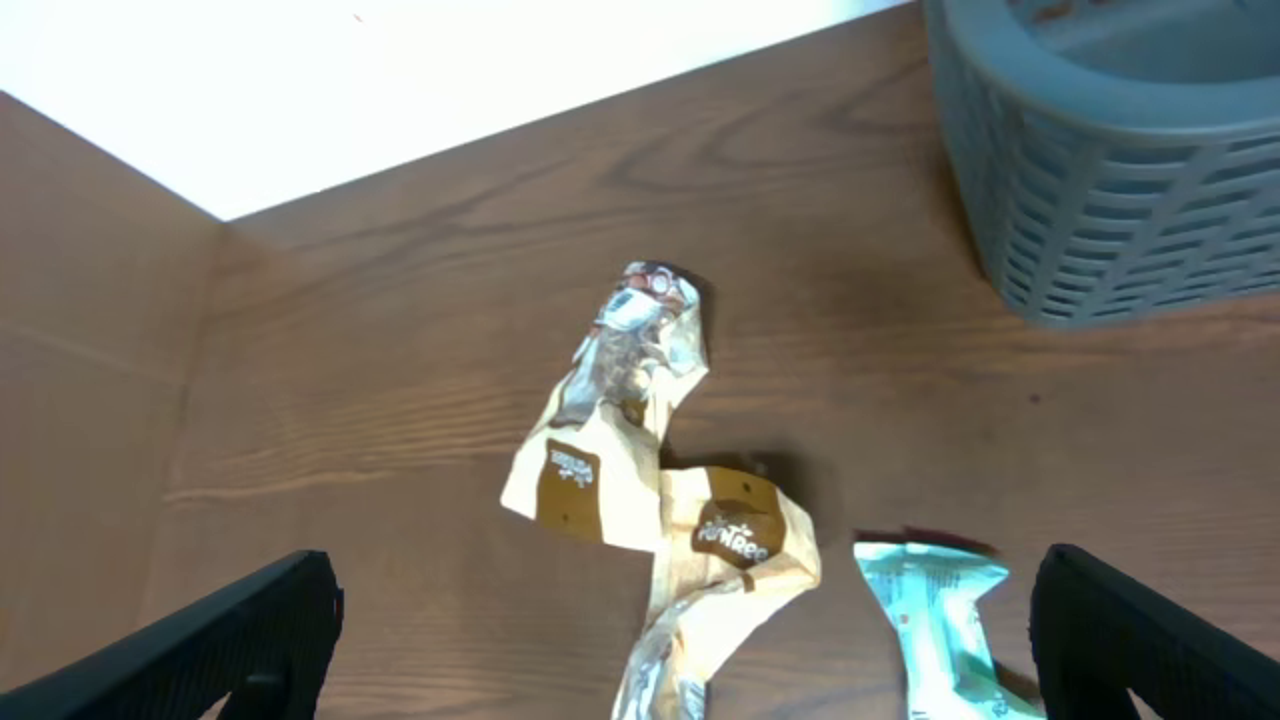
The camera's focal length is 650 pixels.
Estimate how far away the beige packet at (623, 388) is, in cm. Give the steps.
Real size ≈ 21.9 cm
Edges: (575, 535), (664, 267)
Size in pixels = √((664 − 575)² + (535 − 267)²) = 282 px
Depth = focal length × real size ÷ size in pixels = 650 × 21.9 ÷ 282 = 50.5 cm
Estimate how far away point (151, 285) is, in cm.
70.0
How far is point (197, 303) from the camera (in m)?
0.746
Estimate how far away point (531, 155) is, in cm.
65.4
